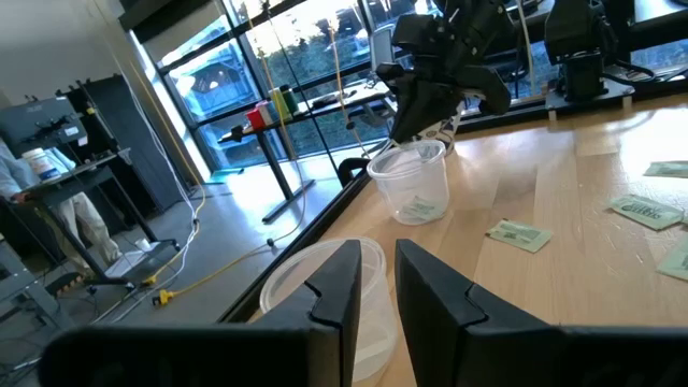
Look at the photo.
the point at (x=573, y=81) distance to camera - 0.60 meters.
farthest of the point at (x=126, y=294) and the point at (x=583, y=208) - The point at (x=126, y=294).
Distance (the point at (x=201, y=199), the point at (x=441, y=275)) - 4.86 meters.
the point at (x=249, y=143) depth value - 4.59 meters.
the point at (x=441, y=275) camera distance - 0.08 meters.
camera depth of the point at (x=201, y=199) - 4.54 meters.
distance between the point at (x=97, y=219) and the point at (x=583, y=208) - 3.49 meters.
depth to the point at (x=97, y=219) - 2.93 meters.
